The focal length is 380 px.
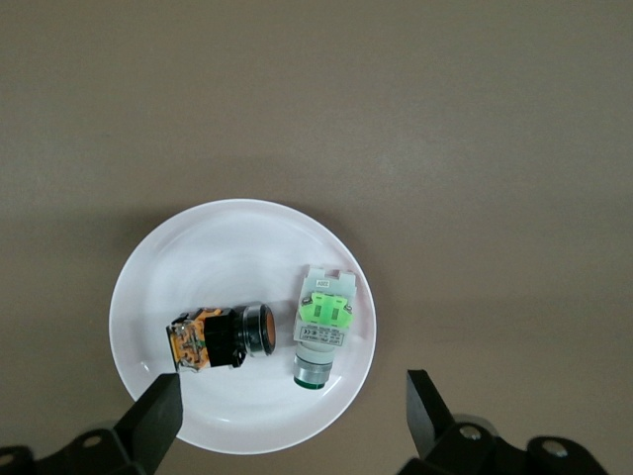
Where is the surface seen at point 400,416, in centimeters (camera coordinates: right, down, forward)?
(6.3, 13.8, 29.6)

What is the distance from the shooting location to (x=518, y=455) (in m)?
0.101

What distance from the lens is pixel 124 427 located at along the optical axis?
4.46 inches

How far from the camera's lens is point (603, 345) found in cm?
29.5

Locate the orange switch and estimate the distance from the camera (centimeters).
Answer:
(219, 337), 25.1 centimeters

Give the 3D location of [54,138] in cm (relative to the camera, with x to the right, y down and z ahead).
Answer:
(-18.2, -7.0, 26.1)

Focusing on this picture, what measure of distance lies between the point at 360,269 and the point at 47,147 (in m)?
0.231

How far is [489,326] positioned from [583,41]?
8.40 inches

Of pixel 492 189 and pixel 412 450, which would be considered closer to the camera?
pixel 492 189

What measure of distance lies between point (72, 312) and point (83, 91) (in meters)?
0.156

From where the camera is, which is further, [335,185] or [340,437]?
[340,437]

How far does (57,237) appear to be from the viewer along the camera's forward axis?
0.269 metres

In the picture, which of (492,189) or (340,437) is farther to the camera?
(340,437)

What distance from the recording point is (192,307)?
27.7 centimetres

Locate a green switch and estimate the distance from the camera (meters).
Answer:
(323, 325), 0.255 meters

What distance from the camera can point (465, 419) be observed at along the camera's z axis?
29.1 centimetres

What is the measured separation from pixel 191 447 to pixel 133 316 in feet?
0.375

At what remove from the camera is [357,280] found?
0.268m

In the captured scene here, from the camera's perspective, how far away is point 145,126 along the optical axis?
262 mm
